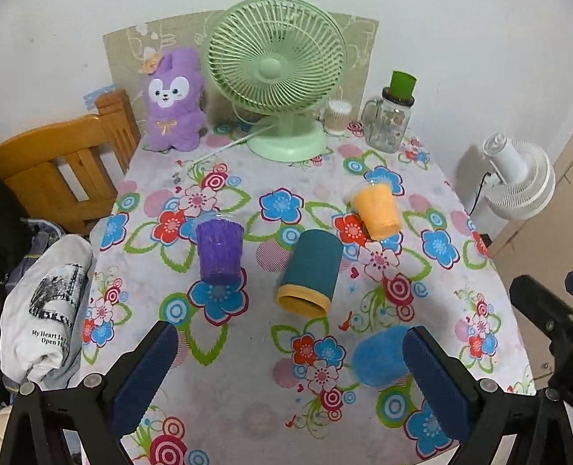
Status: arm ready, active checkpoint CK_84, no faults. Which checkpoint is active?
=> The active checkpoint is CK_84.
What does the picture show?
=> A robot's gripper is over a table with a flowered cloth, which holds several colourful objects, a fan, a plush toy and a glass jar.
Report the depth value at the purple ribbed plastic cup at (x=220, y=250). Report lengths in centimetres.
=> 33.8cm
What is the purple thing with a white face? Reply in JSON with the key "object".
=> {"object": "plush toy"}
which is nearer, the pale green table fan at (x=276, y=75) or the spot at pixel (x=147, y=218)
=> the pale green table fan at (x=276, y=75)
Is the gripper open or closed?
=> Open
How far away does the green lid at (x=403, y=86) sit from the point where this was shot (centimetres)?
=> 46.0cm
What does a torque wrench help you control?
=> How tightly a bolt is turned
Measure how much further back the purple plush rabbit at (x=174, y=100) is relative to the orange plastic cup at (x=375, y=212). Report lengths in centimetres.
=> 6.6cm
